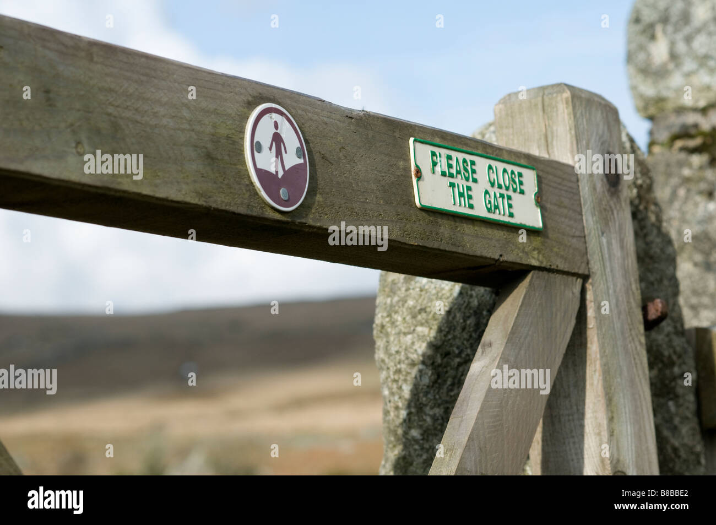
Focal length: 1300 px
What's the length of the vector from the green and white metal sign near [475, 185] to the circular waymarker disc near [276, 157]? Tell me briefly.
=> About 19.1 cm, straight-line.
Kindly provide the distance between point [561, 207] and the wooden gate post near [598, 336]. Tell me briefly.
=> About 11.1 cm apart.
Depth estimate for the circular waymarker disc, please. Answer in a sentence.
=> The circular waymarker disc sits about 88.4 cm away.
